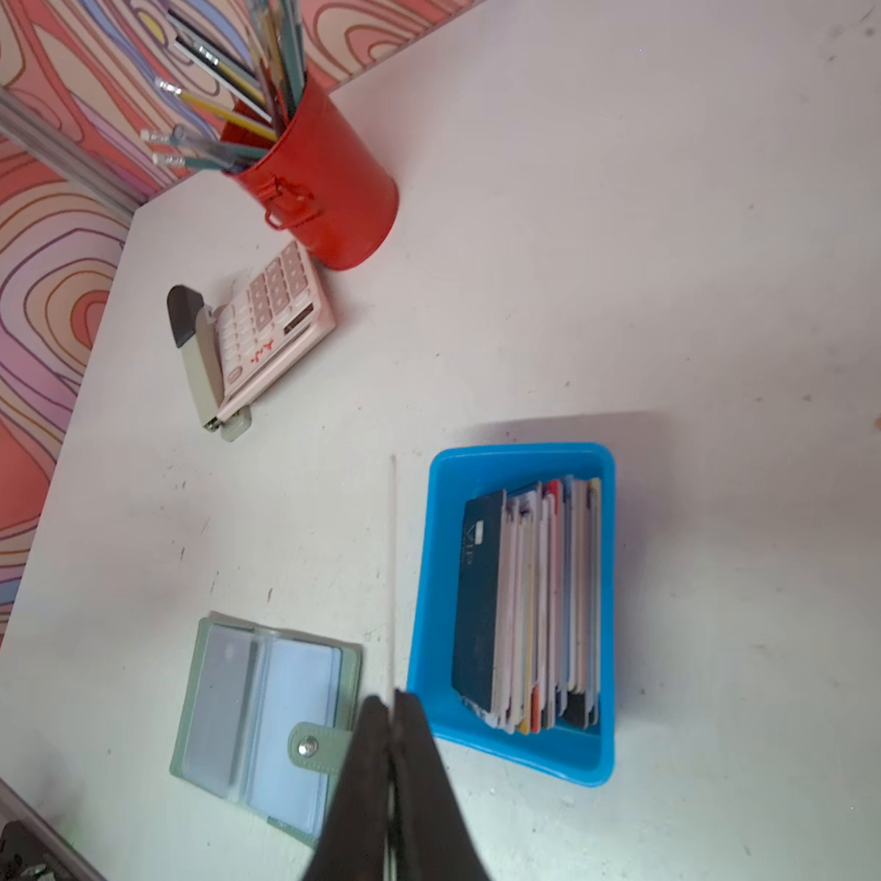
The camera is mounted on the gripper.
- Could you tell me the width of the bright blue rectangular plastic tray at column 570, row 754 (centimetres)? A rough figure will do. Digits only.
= 9
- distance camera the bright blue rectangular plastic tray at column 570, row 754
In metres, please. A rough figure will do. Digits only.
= 0.20
